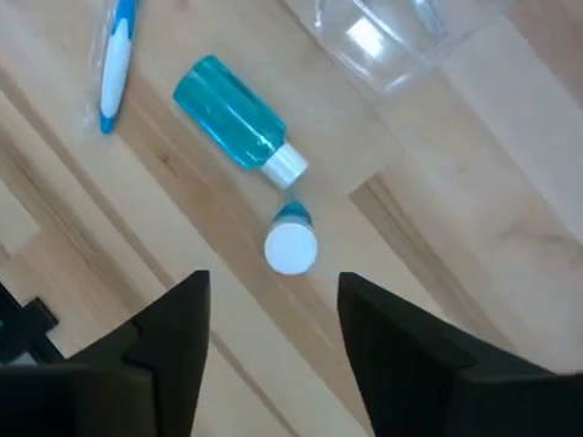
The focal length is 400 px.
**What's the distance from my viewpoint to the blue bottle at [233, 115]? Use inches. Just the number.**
9.1

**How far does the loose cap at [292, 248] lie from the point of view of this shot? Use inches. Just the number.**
6.4

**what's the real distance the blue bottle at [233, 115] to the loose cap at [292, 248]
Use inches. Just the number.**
4.0

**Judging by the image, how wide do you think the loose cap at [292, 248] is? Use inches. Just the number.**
0.8

